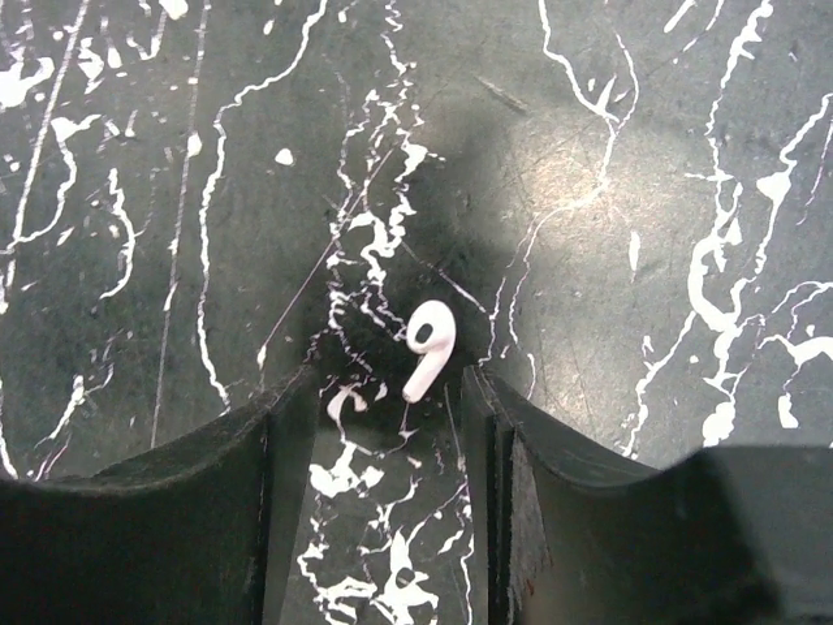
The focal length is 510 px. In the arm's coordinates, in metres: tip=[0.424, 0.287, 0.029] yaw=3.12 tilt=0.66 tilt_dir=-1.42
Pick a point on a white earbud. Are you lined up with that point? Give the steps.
White earbud: at (435, 348)
Spot straight below the gripper: (394, 364)
Gap right in the picture: about 0.012 m
Gap up in the picture: about 0.005 m
Picture right, in the arm's axes = (cos(yaw), sin(yaw)) = (cos(3.12), sin(3.12)) = (-1.000, 0.022)
Picture up, in the arm's axes = (-sin(yaw), cos(yaw)) = (-0.022, -1.000)
Move = gap right * picture right + gap up * picture up = 0.012 * (-1.000, 0.022) + 0.005 * (-0.022, -1.000) = (-0.012, -0.005) m
Target = tip + move = (0.424, 0.287) + (-0.012, -0.005) = (0.412, 0.282) m
Distance to move = sqrt((-0.012)^2 + (-0.005)^2) = 0.013 m
Lined up (within 0.02 m)? 0.013 < 0.02, so yes
